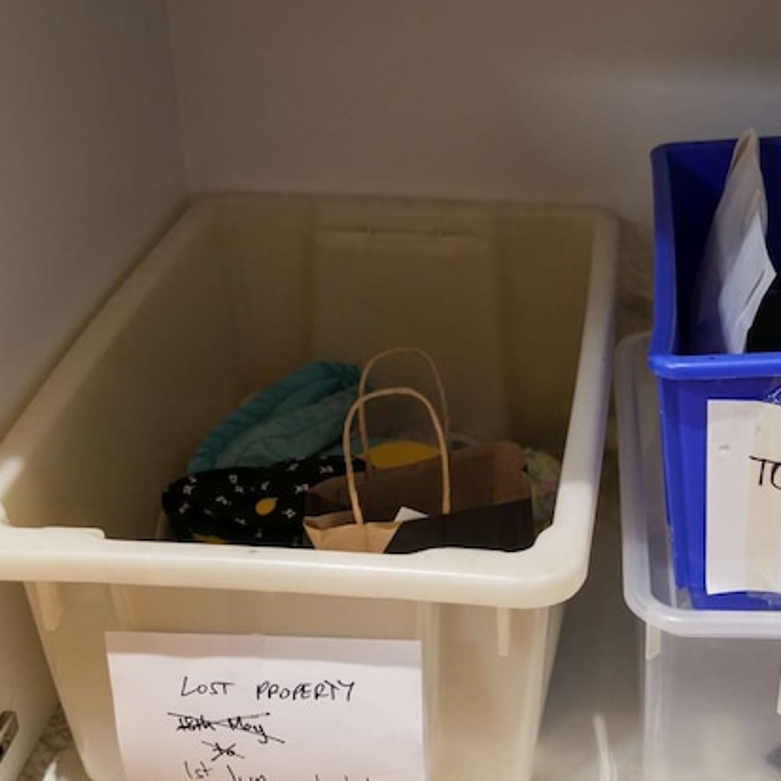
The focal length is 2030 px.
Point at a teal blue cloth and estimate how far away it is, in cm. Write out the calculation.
Location: (284, 420)
Edges: (190, 469), (358, 382)
Size in the image = √((358 − 190)² + (469 − 382)²) = 189 px
Actual size ≈ 14.5 cm
Distance from the camera = focal length × actual size ÷ size in the image = 2030 × 14.5 ÷ 189 = 155.7 cm
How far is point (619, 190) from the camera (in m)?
1.620
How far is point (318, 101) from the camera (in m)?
1.597
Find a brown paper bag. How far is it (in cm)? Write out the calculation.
Location: (430, 492)
Edges: (305, 520), (528, 492)
Size in the image = √((528 − 305)² + (520 − 492)²) = 225 px
Actual size ≈ 16.0 cm
Distance from the camera = focal length × actual size ÷ size in the image = 2030 × 16.0 ÷ 225 = 144.4 cm
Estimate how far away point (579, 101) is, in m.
1.577
